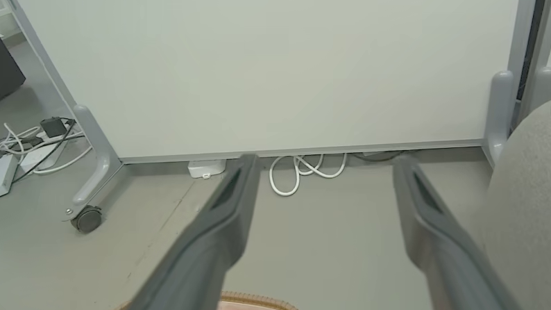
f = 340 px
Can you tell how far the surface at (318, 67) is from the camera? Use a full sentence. The surface at (318, 67) is at a depth of 68.3 centimeters.
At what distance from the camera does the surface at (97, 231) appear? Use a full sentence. The surface at (97, 231) lies at roughly 88.0 centimeters from the camera.
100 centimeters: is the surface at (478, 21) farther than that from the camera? no
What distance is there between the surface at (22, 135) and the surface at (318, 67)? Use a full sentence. The real-world distance between the surface at (22, 135) and the surface at (318, 67) is approximately 121.1 centimeters.
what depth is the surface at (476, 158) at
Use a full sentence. Relative to the camera, the surface at (476, 158) sits at a depth of 75.8 centimeters.
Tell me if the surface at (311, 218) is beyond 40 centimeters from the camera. yes
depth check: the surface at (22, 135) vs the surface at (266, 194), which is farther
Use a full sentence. Given the surface at (22, 135) and the surface at (266, 194), the farther one from the lens is the surface at (22, 135).
